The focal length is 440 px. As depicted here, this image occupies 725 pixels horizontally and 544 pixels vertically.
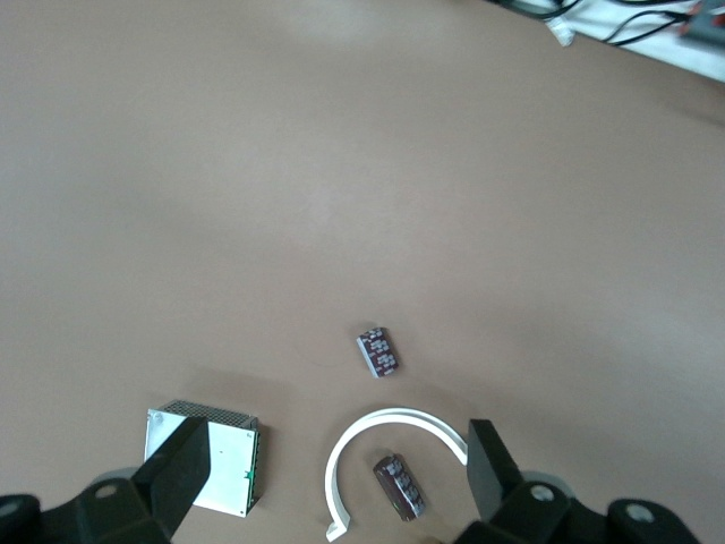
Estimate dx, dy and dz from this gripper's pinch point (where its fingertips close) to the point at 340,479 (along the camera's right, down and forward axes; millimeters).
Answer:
(-18, 164, 323)

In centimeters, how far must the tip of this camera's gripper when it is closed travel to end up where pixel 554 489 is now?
8.2

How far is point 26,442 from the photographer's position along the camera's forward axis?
55.6cm

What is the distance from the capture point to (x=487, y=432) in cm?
13.7

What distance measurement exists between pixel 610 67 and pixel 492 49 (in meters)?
0.116

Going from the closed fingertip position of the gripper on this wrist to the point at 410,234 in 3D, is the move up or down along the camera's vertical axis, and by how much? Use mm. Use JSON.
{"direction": "up", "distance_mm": 108}

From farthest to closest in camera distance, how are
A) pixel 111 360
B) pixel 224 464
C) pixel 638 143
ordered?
pixel 111 360 > pixel 224 464 > pixel 638 143

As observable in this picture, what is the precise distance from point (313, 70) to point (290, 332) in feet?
0.951

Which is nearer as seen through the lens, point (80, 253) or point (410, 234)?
point (410, 234)

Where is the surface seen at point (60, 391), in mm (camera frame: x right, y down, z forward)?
(-383, 144, 546)

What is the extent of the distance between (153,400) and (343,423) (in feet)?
0.769

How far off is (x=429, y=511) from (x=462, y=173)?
362mm

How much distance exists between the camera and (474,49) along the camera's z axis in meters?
0.450

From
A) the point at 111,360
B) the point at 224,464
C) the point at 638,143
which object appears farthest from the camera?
the point at 111,360

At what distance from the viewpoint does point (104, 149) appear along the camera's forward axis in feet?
1.724

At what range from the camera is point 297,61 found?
18.97 inches

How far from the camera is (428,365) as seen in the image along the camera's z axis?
468 mm

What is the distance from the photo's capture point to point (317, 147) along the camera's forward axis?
48.1cm

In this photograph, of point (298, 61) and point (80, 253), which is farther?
point (80, 253)

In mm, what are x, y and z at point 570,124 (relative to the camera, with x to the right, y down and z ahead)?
(204, -153, 436)

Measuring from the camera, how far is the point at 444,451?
0.467m

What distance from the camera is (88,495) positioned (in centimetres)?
10.3

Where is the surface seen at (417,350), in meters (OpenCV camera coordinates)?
(0.055, 0.079, 0.469)

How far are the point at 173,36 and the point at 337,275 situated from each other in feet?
1.111

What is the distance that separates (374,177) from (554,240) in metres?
0.197

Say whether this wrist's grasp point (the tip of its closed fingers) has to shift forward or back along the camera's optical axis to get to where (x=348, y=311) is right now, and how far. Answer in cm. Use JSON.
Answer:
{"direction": "forward", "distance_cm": 31.6}

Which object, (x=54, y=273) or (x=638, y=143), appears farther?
(x=54, y=273)
